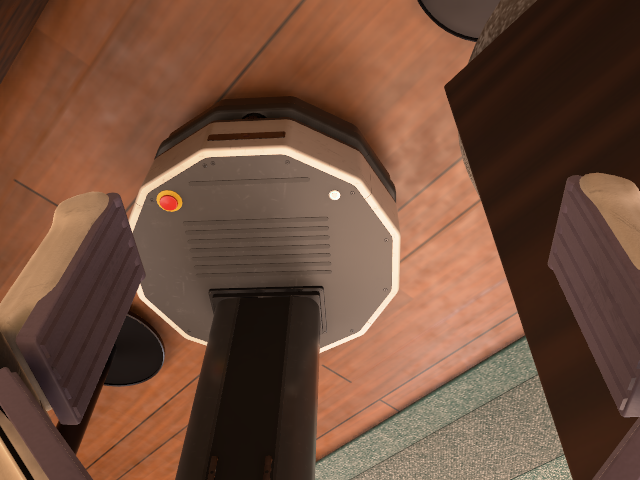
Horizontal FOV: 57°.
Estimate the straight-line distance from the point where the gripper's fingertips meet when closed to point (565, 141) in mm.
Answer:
226

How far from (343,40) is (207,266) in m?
0.52

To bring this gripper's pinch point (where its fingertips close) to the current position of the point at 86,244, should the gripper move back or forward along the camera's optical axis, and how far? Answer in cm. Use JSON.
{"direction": "back", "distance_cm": 2.0}

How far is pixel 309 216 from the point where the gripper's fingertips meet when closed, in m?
0.97

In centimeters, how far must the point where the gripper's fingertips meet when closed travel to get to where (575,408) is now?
14.5

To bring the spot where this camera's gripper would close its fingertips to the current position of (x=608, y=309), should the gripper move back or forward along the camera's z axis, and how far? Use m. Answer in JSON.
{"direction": "back", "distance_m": 0.029}

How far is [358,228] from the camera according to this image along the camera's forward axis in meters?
1.12

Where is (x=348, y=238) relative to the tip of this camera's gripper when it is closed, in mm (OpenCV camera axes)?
(50, 0, 1004)

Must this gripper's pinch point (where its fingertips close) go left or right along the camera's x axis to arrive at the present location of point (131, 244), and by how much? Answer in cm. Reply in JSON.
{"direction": "left", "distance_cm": 4.8}

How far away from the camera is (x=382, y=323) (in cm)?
164.5

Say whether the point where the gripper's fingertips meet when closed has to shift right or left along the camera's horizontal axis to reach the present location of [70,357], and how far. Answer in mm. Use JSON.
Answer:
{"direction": "left", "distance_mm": 50}

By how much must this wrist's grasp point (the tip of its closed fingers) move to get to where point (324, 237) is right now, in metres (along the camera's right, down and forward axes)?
(0.004, -0.002, 1.002)

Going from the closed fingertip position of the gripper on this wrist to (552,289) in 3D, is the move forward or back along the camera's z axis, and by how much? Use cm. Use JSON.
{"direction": "forward", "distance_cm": 13.1}

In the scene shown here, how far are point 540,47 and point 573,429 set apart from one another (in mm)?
266

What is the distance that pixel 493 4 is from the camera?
1.07m

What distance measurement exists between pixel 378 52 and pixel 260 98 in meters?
0.25

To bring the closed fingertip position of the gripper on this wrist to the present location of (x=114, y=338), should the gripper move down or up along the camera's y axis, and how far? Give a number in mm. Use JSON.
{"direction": "down", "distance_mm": 24}

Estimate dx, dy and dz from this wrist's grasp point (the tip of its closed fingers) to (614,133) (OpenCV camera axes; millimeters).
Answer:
(140, -49, 155)

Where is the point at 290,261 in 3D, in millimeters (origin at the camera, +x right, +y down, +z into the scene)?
(-59, 43, 1180)

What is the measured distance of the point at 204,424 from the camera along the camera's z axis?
982mm
